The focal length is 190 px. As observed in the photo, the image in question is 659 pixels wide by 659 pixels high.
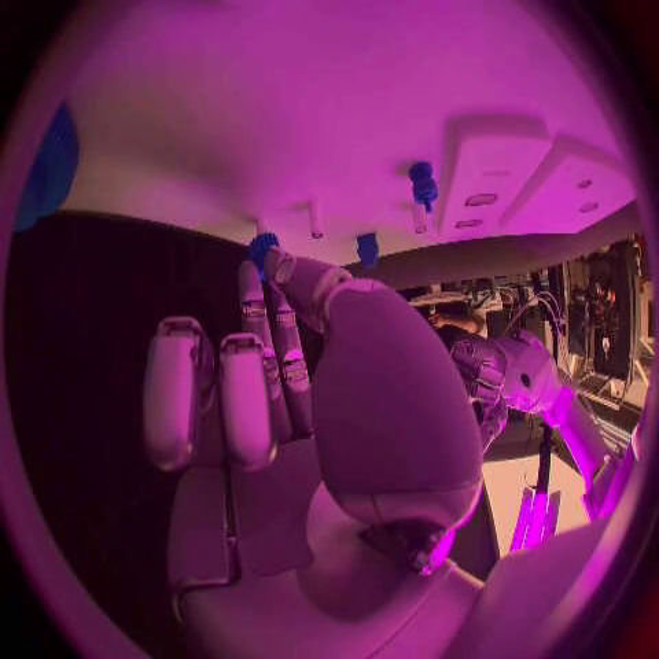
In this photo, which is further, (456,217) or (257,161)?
(456,217)

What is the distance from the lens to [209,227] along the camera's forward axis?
11.0cm

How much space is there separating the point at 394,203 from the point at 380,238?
0.202ft

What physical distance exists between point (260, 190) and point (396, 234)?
13.4 centimetres

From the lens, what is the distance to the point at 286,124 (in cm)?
5.4

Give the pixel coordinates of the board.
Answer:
(275, 153)

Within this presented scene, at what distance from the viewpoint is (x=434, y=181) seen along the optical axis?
0.258ft

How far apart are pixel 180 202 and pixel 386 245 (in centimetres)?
19.3

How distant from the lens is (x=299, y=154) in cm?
7.1

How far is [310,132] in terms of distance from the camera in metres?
0.060

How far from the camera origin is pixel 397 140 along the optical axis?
64 millimetres

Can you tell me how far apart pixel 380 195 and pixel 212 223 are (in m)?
0.116

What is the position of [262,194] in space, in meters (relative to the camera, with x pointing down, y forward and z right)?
(-0.063, 0.094, -0.036)

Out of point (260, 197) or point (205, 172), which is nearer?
point (205, 172)

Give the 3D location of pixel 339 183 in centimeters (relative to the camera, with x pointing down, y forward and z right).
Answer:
(-6.7, 9.5, 0.9)

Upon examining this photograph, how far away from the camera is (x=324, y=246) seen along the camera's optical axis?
0.186m

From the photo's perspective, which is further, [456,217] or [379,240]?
[379,240]

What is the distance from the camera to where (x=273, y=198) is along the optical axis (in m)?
0.100
